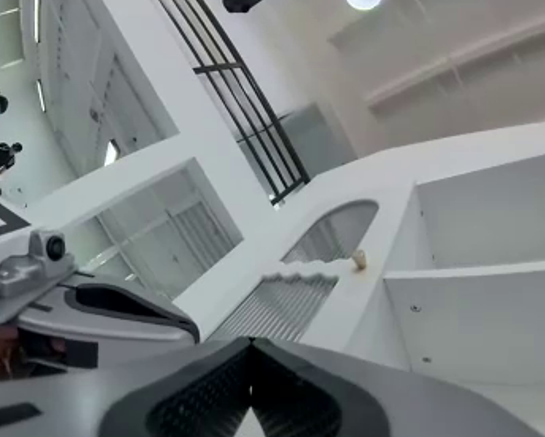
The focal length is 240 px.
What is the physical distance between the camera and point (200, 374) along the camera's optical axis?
0.067 metres

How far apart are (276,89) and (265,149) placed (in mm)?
1190

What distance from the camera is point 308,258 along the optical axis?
0.461 metres

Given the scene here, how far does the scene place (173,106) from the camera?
169.4 cm

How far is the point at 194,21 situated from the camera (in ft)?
7.309

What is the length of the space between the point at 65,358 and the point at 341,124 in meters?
3.976

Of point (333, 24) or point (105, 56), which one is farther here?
point (333, 24)

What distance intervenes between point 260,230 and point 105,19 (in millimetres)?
2408

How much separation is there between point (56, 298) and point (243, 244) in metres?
1.649

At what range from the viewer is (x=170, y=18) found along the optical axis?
2015 mm

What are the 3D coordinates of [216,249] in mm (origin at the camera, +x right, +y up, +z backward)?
(-622, -343, -2587)

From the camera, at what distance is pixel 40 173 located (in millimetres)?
3943

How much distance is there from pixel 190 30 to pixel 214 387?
3.124 metres

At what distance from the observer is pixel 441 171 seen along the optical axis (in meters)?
1.084

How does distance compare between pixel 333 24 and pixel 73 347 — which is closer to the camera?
pixel 73 347

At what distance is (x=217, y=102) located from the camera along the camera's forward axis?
2.329 m

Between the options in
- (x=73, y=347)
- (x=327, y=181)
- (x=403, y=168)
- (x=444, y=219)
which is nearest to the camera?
(x=73, y=347)

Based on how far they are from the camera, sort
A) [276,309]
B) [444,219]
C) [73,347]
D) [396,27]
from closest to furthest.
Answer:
[73,347], [276,309], [444,219], [396,27]

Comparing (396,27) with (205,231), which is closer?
(205,231)

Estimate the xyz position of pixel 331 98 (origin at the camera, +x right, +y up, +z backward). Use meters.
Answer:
(0.960, 1.905, -3.564)

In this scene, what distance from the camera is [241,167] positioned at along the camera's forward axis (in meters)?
2.020

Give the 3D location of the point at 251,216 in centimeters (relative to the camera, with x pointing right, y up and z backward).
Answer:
(-18.0, 2.1, -200.7)

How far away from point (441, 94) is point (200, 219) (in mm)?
4248
